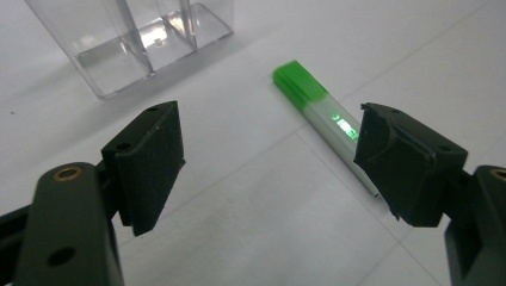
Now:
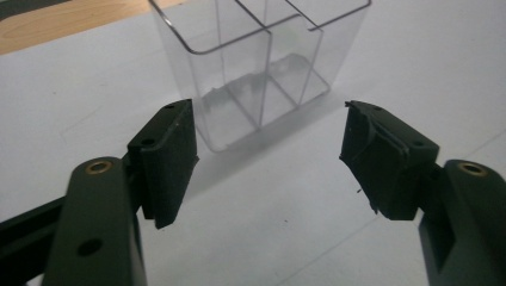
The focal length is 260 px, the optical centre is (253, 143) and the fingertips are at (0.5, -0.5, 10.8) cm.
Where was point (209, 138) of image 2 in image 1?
[97, 87]
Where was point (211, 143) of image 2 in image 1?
[99, 91]
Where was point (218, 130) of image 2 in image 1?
[108, 78]
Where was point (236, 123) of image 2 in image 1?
[129, 70]
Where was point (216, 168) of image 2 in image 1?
[104, 115]
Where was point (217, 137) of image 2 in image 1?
[106, 85]
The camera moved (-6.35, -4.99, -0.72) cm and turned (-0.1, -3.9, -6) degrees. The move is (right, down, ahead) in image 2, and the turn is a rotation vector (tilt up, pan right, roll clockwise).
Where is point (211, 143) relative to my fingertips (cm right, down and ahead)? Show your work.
In image 1: (99, 91)
Lens distortion: small
Without the rotation = (99, 91) rotated by (0.1, 3.9, 6) degrees = (128, 78)
Shift in x = 128 - 211 = -83 px
Pixels from centre = 128 - 253 = -125 px
Depth = (focal length * move right - pixels from centre * move ahead) / shift = (260 * (-6.35) - (-125) * (-0.72)) / (-83) = (-1651 - 90) / (-83) = -1741 / (-83) = 21.0 cm
Right of the camera = (x - centre x) * depth / focal length = (211 - 253) * 21.0 / 260 = -3.4 cm
Down from the camera = (y - centre y) * depth / focal length = (143 - 143) * 21.0 / 260 = 0.0 cm
From the fingertips = (right, down, depth) - fingertips = (-3.4, 0.0, 21.0) - (0.5, -0.5, 10.8) = (-3.9, 0.5, 10.2) cm
Between the fingers? no
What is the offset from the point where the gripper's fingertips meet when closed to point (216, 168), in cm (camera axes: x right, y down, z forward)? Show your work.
In image 1: (104, 115)
Lens distortion: small
Without the rotation = (104, 115) rotated by (0.1, 3.9, 6) degrees = (130, 102)
Shift in x = 130 - 216 = -86 px
Pixels from centre = 130 - 253 = -123 px
Depth = (focal length * move right - pixels from centre * move ahead) / shift = (260 * (-6.35) - (-123) * (-0.72)) / (-86) = (-1651 - 88.56) / (-86) = -1739.56 / (-86) = 20.2 cm
Right of the camera = (x - centre x) * depth / focal length = (216 - 253) * 20.2 / 260 = -2.9 cm
Down from the camera = (y - centre y) * depth / focal length = (168 - 143) * 20.2 / 260 = 1.9 cm
From the fingertips = (right, down, depth) - fingertips = (-2.9, 1.9, 20.2) - (0.5, -0.5, 10.8) = (-3.4, 2.4, 9.4) cm
Between the fingers? no
